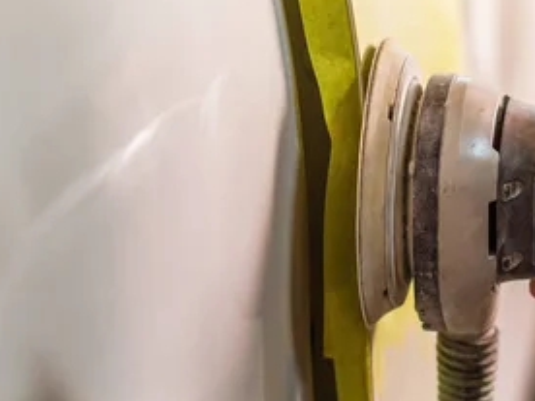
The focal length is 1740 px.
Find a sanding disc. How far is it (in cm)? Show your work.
Position in the image: (386, 181)
Endpoints: (371, 326), (394, 43)
Size in pixels = √((394 - 371)² + (326 - 43)²) = 284 px
Actual size ≈ 15.0 cm
Depth = focal length · actual size / size in pixels = 1740 · 15.0 / 284 = 91.9 cm
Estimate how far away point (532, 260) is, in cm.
92.8
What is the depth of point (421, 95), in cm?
95.2
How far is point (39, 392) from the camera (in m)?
0.734
